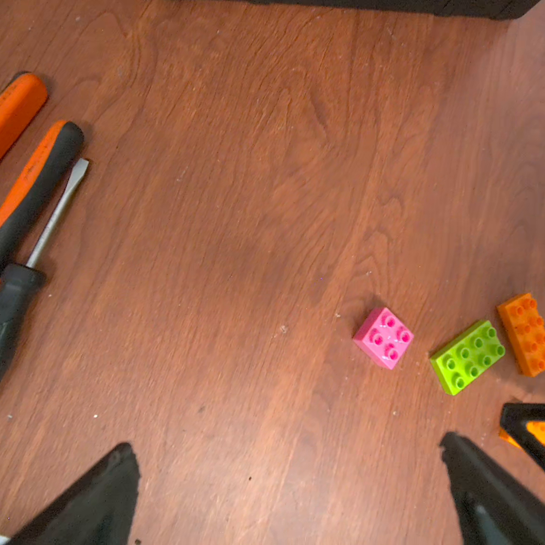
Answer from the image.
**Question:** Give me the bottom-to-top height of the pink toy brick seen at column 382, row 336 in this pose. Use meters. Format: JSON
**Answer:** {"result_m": 0.021}

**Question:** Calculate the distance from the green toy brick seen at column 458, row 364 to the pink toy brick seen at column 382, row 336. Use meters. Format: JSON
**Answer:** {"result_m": 0.084}

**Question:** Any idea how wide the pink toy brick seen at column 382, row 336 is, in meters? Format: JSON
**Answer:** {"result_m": 0.038}

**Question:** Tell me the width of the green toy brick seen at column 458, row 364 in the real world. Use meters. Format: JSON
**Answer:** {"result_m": 0.038}

